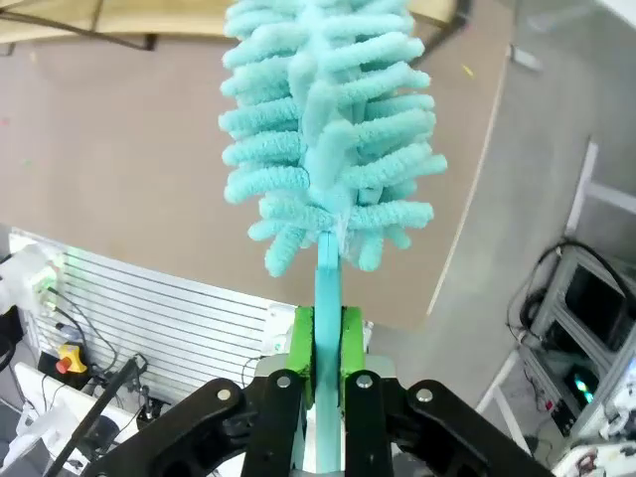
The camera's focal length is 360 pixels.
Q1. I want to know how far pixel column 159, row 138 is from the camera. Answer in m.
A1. 0.546 m

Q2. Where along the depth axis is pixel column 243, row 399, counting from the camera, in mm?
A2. 98 mm

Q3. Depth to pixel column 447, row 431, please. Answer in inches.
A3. 3.3 in

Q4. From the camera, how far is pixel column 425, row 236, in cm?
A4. 56.9 cm

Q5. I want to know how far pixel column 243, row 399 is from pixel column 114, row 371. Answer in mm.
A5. 1044 mm

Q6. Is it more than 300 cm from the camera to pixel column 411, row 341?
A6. No

